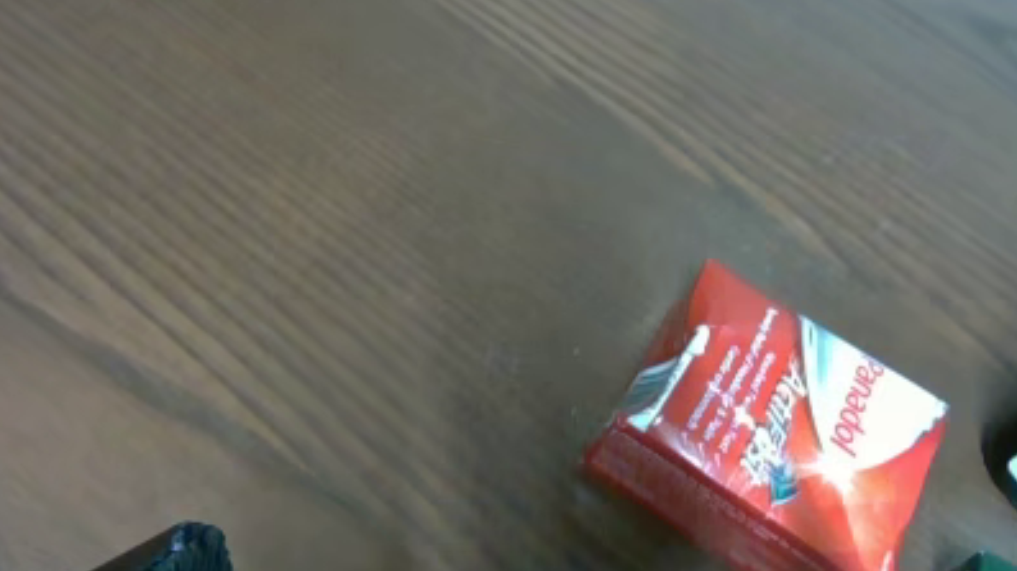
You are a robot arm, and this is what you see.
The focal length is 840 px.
the red box @ 769,439 aperture needed: 8.0 centimeters
the red box @ 769,439 z-depth: 21.9 centimeters
